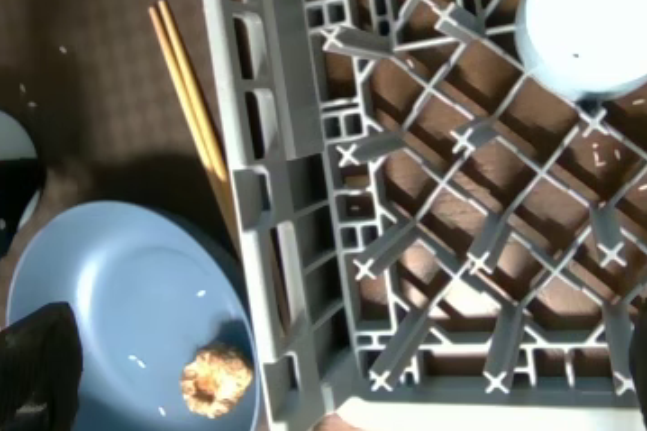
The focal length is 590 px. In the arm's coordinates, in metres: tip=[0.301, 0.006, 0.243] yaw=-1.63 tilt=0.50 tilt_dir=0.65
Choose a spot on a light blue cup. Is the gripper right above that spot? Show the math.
Light blue cup: pixel (604, 9)
Spot straight below the gripper: (509, 174)
Gap right in the picture ≈ 0.043 m
Gap up in the picture ≈ 0.075 m
Picture right, in the arm's axes = (cos(yaw), sin(yaw)) = (cos(-1.63), sin(-1.63)) = (-0.059, -0.998)
Picture up, in the arm's axes = (-sin(yaw), cos(yaw)) = (0.998, -0.059)
Move = gap right × picture right + gap up × picture up = 0.043 × (-0.059, -0.998) + 0.075 × (0.998, -0.059) = (0.072, -0.047) m
New position = tip + move = (0.301, 0.006) + (0.072, -0.047) = (0.373, -0.041) m
Distance to move = √(0.072² + (-0.047)²) = 0.086 m
Lined up (within 0.02 m)? 0.086 ≥ 0.02, so no
